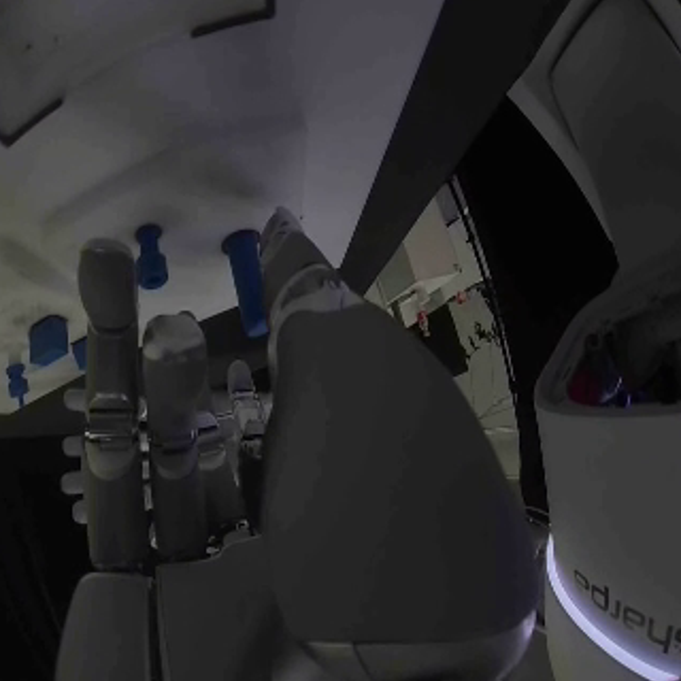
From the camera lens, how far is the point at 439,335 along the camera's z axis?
151.9 cm

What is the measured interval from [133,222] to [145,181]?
0.019 m

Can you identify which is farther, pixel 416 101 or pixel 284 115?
pixel 416 101

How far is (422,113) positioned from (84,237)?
0.157 meters

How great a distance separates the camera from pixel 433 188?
0.666 ft

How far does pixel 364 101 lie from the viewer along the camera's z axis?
104 mm

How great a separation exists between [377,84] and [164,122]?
0.079 m

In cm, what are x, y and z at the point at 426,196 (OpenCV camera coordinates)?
(6.8, -8.9, 21.1)

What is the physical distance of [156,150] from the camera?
74mm

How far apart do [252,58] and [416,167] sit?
4.89 inches

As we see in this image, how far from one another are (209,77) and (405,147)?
11.0 cm

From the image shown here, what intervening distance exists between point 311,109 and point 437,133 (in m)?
0.082

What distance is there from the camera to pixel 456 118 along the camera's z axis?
0.136m

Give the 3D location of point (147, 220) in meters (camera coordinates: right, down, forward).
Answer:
(-0.075, -0.040, 0.095)

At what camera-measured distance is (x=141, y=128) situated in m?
0.066

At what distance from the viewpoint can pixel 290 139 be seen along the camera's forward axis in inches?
3.99

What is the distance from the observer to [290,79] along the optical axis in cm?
8.1

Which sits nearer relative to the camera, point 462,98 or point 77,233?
point 77,233

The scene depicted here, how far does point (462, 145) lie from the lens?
0.164 m

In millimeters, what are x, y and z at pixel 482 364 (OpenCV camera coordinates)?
(1626, 206, 3103)

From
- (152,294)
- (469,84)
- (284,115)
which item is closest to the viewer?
(284,115)

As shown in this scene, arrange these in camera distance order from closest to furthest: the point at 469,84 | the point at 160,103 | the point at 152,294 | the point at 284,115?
the point at 160,103 → the point at 284,115 → the point at 469,84 → the point at 152,294
